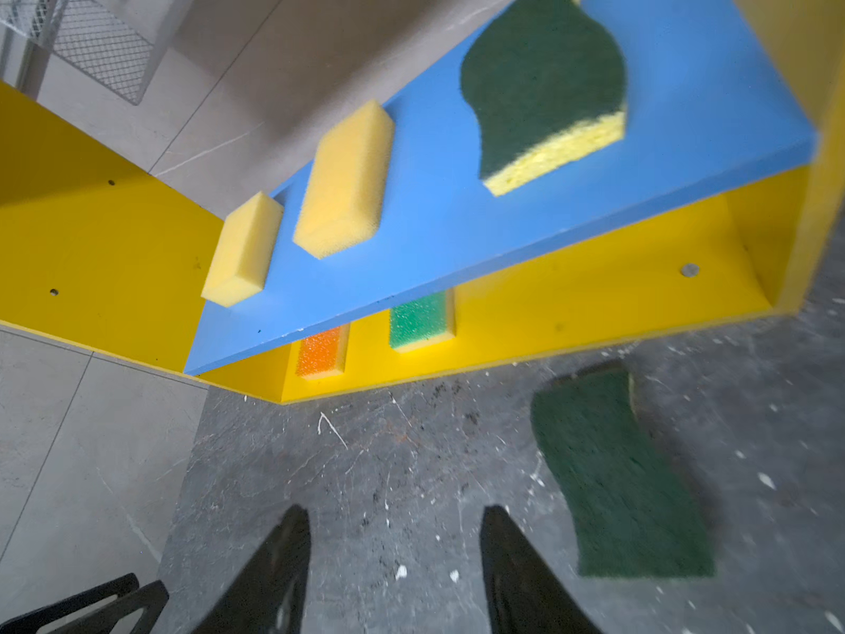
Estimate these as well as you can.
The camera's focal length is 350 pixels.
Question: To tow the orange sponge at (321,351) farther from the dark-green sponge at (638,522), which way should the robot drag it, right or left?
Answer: left

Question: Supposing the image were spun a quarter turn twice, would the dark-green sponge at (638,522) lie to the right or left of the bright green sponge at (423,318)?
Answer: left

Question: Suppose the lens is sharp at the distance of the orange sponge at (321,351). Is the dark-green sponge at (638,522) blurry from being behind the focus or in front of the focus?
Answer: in front of the focus

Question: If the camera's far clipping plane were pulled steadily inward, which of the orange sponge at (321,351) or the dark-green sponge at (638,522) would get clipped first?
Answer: the orange sponge

